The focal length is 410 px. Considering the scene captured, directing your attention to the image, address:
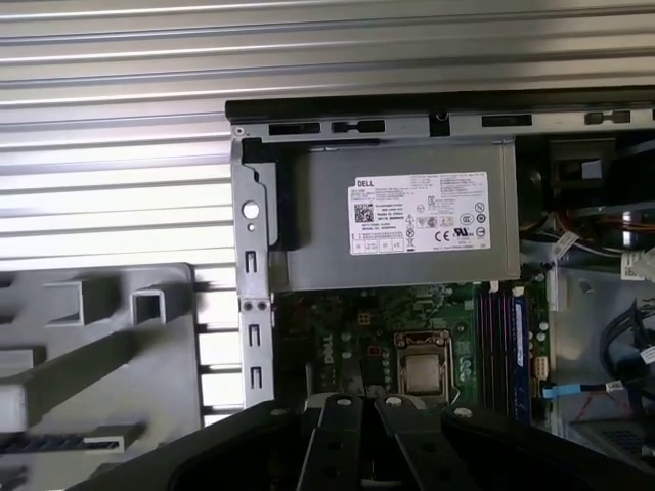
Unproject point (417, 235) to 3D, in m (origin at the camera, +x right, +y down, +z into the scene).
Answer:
(0.049, -0.008, 0.223)

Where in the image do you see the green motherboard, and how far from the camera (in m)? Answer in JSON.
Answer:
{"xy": [348, 337], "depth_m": 0.360}

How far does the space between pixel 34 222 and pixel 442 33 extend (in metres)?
0.42

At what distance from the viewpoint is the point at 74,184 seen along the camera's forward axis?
37.7 centimetres

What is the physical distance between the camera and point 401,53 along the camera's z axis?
14.61 inches

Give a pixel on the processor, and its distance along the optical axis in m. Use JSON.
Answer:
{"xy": [422, 366], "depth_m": 0.364}

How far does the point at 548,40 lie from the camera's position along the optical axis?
0.37 metres

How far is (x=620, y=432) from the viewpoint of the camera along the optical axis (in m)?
0.36

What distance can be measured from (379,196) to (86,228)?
299 millimetres

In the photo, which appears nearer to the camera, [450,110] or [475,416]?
[475,416]

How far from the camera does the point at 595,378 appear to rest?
0.38 metres

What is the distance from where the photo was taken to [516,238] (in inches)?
8.81

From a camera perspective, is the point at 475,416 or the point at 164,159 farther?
the point at 164,159

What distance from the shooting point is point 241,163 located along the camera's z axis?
208 millimetres

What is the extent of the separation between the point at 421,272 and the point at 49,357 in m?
0.36

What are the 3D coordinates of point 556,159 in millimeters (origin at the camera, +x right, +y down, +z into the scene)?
(127, -51, 224)

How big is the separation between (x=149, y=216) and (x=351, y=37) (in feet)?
0.82

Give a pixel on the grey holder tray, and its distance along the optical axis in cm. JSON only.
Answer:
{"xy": [123, 384], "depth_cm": 37.5}

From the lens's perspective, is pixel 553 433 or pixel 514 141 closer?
pixel 514 141

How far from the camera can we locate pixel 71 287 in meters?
0.37
